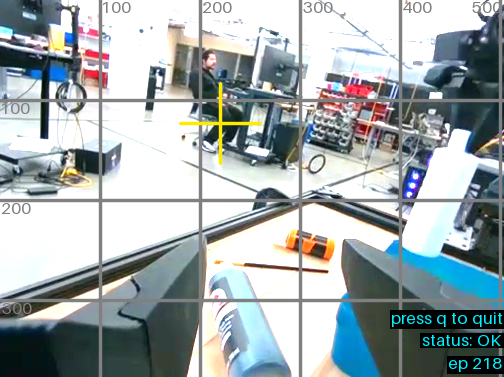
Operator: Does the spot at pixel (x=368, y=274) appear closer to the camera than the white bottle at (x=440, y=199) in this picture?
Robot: Yes.
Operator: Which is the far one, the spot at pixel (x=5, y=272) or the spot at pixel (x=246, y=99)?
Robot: The spot at pixel (x=246, y=99).
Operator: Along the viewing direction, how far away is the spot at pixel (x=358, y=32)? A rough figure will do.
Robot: 5.1 m.
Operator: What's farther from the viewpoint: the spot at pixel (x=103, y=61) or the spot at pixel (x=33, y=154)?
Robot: The spot at pixel (x=103, y=61).
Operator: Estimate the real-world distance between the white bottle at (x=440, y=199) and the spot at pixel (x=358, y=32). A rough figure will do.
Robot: 5.5 m.
